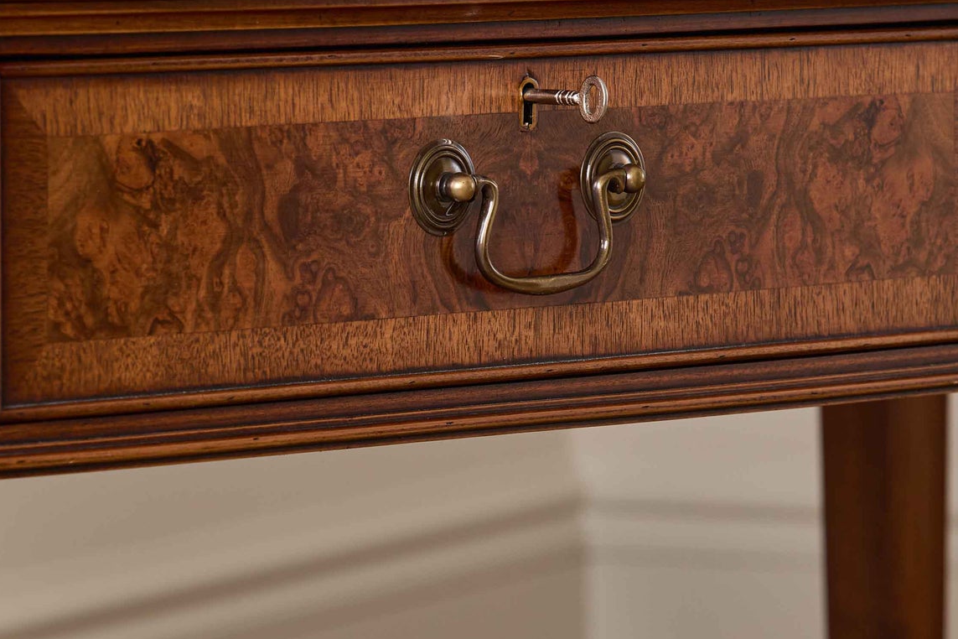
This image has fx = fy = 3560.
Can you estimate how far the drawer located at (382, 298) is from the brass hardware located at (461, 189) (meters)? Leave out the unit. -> 0.06
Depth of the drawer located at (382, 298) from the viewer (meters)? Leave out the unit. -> 1.52
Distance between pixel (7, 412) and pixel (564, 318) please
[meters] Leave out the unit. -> 0.26
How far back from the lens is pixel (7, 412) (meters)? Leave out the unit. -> 1.45
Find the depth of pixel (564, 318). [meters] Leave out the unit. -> 1.56
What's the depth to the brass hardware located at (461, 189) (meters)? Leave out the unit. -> 1.51
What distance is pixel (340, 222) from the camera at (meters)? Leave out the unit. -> 1.51
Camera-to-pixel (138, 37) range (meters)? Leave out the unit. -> 1.45
